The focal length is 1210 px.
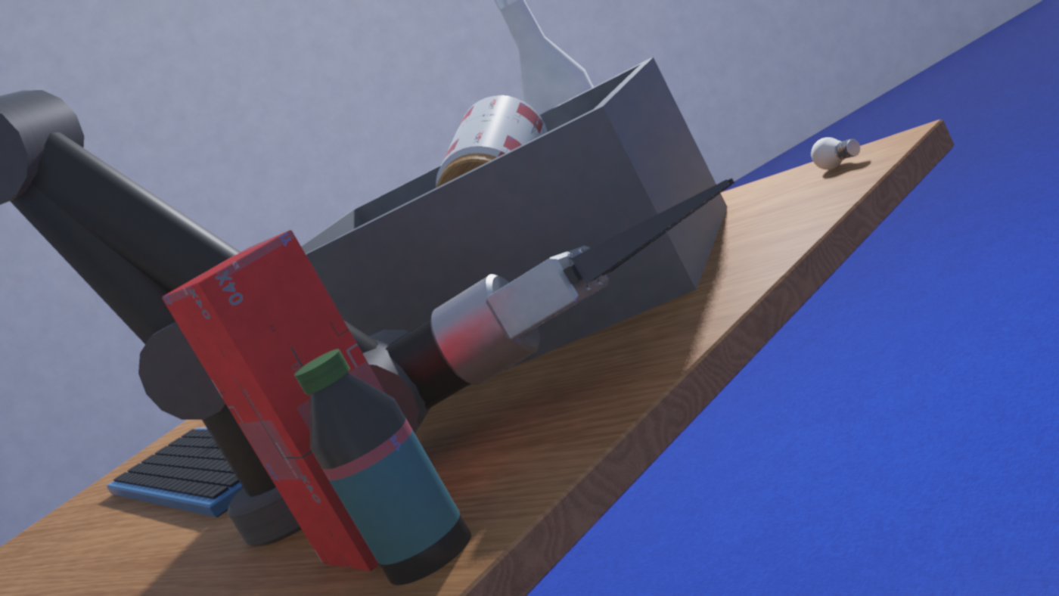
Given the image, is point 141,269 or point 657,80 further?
point 657,80

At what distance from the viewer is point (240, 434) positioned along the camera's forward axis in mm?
932

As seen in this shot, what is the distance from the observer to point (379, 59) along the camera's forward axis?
4529 mm

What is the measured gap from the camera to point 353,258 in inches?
42.30

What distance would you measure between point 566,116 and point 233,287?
1.884ft

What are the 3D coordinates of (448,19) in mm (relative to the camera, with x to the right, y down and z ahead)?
(-304, -1052, 4584)

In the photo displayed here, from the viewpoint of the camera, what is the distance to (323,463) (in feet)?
2.33

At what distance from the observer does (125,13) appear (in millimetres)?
4292

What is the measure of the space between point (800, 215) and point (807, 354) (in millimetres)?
1703

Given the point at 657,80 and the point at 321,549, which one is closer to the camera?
the point at 321,549

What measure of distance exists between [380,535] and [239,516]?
264mm

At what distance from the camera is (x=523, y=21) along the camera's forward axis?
1295mm

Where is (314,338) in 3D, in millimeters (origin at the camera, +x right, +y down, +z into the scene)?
(-136, 26, 766)

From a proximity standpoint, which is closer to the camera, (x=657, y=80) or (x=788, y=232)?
(x=788, y=232)

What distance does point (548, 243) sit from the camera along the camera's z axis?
102.3cm

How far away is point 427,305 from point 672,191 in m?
0.24

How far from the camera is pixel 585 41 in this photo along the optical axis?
4.72m
